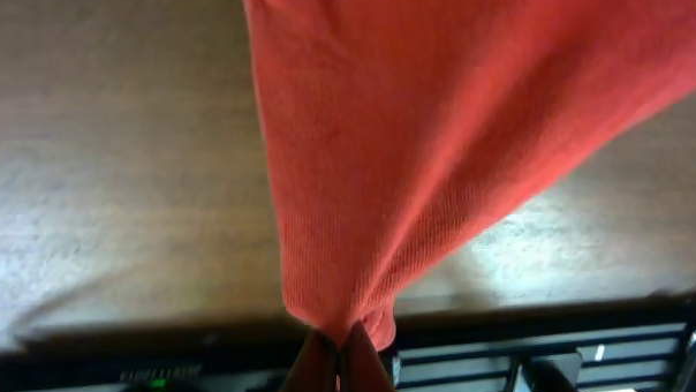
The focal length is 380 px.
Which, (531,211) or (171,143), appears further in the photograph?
(531,211)

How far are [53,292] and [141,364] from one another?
0.209ft

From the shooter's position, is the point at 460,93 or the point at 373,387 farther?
the point at 460,93

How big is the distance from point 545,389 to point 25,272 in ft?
1.062

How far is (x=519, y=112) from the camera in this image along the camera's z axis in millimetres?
191

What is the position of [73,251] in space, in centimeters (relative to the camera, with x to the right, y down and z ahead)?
(-15.0, 3.0, 19.9)

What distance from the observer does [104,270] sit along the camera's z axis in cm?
20.5

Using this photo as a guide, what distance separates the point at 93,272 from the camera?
0.204m

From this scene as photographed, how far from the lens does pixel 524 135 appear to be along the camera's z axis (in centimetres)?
19.3

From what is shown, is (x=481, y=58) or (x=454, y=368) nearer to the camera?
(x=481, y=58)

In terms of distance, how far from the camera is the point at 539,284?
254mm

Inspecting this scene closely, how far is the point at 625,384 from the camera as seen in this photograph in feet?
0.962

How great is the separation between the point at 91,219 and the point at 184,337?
0.293 ft

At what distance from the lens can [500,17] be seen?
0.567 ft

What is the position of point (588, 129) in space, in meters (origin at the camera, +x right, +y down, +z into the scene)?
(0.129, -0.035, 0.201)

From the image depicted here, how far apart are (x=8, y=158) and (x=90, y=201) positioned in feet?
0.131

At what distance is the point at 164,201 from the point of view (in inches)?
7.72

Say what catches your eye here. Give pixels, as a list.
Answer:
- red fabric [435,130]
